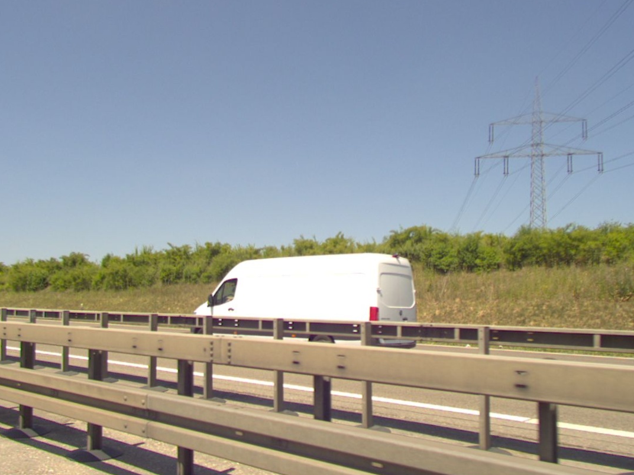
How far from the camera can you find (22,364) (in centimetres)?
1220

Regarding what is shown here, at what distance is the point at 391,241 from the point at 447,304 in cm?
2650

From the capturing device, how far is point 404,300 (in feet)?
42.0

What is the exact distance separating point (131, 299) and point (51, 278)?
18.6m

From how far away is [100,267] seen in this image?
6241 cm

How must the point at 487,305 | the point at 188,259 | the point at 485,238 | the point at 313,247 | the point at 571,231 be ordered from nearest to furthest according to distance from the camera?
1. the point at 487,305
2. the point at 571,231
3. the point at 485,238
4. the point at 313,247
5. the point at 188,259

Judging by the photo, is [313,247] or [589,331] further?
[313,247]

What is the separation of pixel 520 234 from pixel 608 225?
428 cm

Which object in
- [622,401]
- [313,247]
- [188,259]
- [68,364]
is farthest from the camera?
[188,259]

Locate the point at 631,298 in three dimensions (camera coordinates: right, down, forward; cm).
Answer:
(1358, 264, 2636)

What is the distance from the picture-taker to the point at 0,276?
236 ft

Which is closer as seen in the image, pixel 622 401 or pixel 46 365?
pixel 622 401

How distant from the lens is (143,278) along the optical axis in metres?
50.7

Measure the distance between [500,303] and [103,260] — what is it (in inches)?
2123

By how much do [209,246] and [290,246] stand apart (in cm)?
945

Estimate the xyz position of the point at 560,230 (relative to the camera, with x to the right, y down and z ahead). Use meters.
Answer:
(12.36, -0.29, 30.95)

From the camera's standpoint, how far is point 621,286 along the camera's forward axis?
2657cm

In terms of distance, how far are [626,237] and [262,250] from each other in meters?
23.2

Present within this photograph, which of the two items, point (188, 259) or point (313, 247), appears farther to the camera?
point (188, 259)

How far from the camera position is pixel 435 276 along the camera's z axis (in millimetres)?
12530

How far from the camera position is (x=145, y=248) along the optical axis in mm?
56141

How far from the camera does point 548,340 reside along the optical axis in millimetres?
5492

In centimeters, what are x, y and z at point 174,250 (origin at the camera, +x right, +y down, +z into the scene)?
(-1232, 108, 5034)
